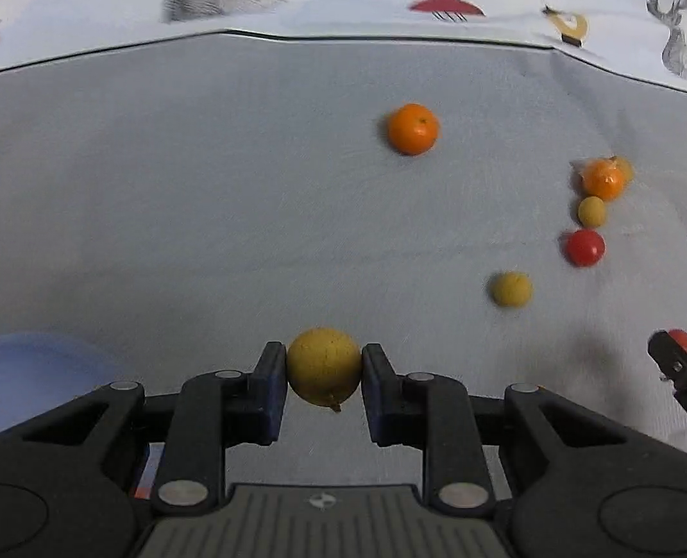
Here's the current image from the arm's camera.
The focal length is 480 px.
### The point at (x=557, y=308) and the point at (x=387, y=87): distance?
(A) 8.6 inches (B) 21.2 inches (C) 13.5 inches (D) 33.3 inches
(A) 8.6 inches

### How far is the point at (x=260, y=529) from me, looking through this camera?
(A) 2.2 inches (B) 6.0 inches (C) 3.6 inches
(A) 2.2 inches

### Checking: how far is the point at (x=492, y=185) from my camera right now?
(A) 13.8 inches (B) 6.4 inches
(A) 13.8 inches

